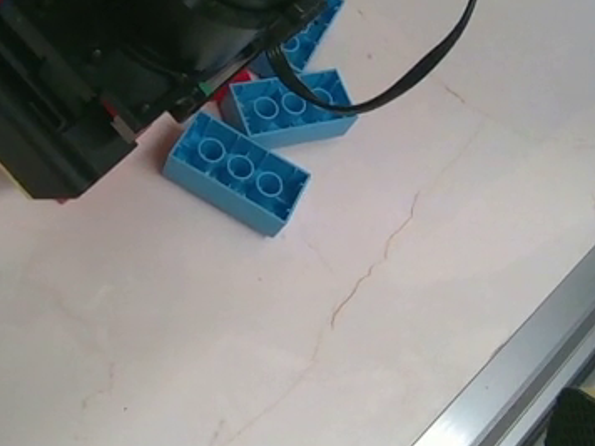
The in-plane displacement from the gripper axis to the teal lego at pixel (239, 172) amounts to 9 millimeters right and 64 millimeters down.
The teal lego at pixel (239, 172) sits 231 millimeters from the gripper's fingertips.
